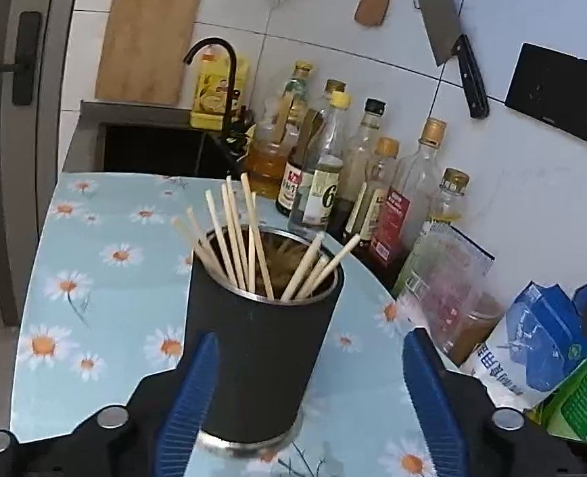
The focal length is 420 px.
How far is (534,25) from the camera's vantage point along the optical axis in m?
0.413

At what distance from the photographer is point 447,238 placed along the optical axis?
477mm

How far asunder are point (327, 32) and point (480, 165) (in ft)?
1.772

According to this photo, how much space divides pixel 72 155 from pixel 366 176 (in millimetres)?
634

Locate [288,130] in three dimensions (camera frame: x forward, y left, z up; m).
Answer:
(0.797, 0.011, 0.210)

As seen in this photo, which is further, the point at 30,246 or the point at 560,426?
the point at 30,246

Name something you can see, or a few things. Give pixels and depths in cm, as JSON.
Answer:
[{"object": "cutting board", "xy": [146, 42], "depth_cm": 105.6}, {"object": "cleaver", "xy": [447, 25], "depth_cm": 53.4}, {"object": "daisy-print tablecloth", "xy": [109, 295], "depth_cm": 45.6}, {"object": "black cylindrical utensil holder", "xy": [259, 356], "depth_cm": 26.9}]

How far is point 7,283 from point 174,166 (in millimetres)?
791

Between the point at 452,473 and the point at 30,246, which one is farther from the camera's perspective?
the point at 30,246

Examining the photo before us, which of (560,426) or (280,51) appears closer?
(560,426)

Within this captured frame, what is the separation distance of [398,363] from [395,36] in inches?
21.41

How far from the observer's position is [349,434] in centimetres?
36.0

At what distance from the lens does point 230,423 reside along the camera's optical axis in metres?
0.303

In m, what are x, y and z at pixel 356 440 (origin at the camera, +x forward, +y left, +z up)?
(0.353, -0.056, -0.188)

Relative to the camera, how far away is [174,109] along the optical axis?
1202 mm

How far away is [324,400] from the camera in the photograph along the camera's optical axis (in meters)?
0.395

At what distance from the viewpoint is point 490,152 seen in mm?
499

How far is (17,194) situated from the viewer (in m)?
1.143
